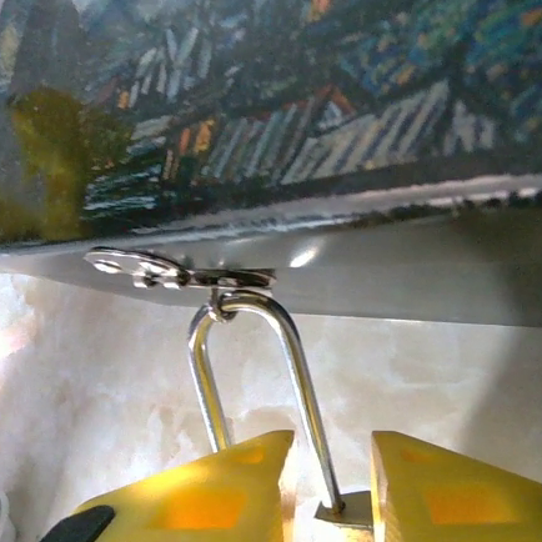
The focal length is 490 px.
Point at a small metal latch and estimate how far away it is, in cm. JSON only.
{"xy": [149, 270], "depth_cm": 8.5}
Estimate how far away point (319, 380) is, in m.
0.154
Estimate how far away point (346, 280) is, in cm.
8.8
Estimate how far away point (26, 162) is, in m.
0.114
